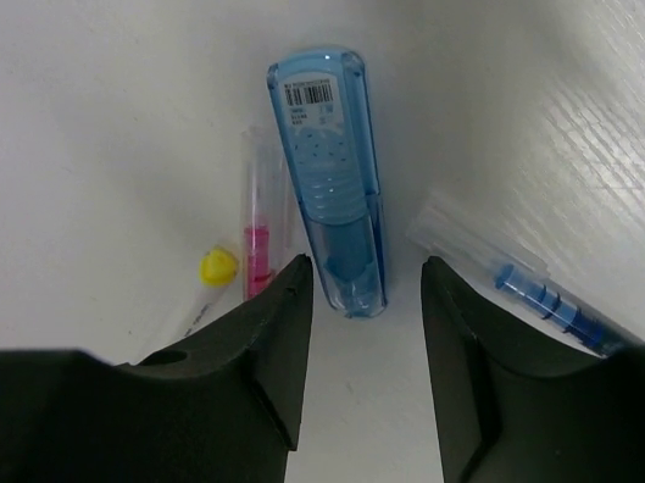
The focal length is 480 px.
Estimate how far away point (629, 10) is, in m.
0.116
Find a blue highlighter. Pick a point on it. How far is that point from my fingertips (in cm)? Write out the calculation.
Where the fingertips would meet: pixel (366, 266), depth ≈ 14.9 cm
Blue highlighter: pixel (316, 85), depth ≈ 12.6 cm
Ahead = object depth - fingertip depth = 12.6 - 14.9 = -2.3 cm
Right of the fingertips ≈ -1.3 cm
Down from the fingertips ≈ -5.1 cm
Straight-line distance = √(ahead² + right² + down²) = √((-2.3)² + (-1.3)² + (-5.1)²) = 5.7 cm
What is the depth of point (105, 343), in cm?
19.5
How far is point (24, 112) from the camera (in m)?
0.162
